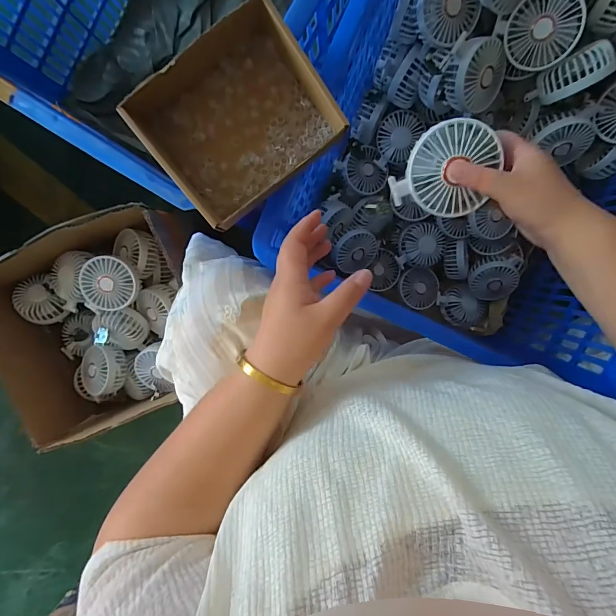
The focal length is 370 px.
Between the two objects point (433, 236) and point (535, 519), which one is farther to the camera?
point (433, 236)

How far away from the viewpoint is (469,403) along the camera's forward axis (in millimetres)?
278

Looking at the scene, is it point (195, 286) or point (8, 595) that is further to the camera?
point (8, 595)

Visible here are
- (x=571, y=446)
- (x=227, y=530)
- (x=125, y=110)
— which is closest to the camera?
(x=571, y=446)

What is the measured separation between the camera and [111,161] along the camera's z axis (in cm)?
40.0

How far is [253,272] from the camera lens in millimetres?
407

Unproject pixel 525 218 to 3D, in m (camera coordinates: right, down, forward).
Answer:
(0.203, -0.084, 0.336)

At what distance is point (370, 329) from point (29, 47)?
2.288 ft

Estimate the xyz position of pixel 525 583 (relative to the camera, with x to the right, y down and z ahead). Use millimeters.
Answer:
(107, 136, 176)

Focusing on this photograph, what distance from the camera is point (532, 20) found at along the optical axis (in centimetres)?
44.3

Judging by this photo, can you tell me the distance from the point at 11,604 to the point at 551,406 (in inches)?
48.04

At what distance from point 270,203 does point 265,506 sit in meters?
0.29

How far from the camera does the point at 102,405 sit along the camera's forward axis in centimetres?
73.5

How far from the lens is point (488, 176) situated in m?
0.33

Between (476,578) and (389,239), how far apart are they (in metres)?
0.61

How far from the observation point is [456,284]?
723mm

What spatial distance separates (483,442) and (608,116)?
0.53m

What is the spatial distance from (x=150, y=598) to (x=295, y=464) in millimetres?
120

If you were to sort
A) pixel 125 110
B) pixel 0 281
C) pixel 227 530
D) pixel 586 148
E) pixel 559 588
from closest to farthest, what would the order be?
pixel 559 588 → pixel 227 530 → pixel 125 110 → pixel 586 148 → pixel 0 281

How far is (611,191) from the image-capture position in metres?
0.55

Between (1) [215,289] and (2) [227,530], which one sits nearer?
(2) [227,530]

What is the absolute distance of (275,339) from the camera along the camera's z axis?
29.8 centimetres

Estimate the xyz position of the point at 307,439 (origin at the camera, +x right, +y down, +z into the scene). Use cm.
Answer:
(0.0, 10.6, 29.5)
